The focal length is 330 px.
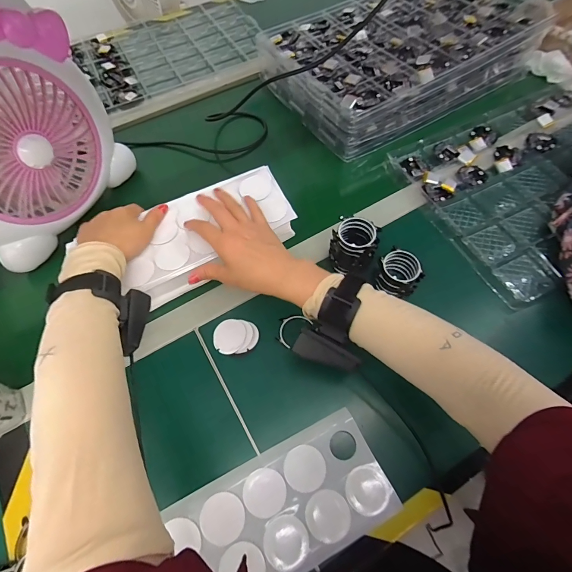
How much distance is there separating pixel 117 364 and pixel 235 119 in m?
0.522

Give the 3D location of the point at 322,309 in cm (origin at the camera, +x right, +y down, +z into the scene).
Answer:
(3.6, 2.4, 33.6)

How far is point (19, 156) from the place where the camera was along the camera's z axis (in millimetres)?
399

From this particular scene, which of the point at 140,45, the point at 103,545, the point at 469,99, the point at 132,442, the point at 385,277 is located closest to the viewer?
the point at 103,545

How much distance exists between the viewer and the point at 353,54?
1.953 feet

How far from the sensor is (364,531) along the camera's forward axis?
0.323m

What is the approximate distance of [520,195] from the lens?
51.3 cm

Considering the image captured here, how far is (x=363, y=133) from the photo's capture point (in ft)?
1.808

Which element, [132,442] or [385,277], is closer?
[132,442]

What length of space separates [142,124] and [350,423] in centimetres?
64.5

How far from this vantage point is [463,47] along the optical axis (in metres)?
0.567

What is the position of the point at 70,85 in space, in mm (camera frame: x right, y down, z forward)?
(-277, -259, 432)

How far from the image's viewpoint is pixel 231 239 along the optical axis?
0.365 meters

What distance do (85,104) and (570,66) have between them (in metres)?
0.834

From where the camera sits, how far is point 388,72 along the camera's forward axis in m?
0.560

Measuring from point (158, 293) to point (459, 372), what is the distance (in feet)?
1.080

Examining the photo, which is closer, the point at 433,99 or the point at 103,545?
the point at 103,545

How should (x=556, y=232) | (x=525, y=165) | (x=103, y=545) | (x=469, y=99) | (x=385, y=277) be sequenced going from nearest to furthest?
(x=103, y=545) → (x=385, y=277) → (x=556, y=232) → (x=525, y=165) → (x=469, y=99)

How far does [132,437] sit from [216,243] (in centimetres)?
20.3

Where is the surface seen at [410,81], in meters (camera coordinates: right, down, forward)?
(0.204, -0.335, 0.549)

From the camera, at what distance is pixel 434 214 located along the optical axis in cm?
49.0

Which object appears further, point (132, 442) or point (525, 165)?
point (525, 165)

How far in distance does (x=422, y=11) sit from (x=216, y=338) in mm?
720
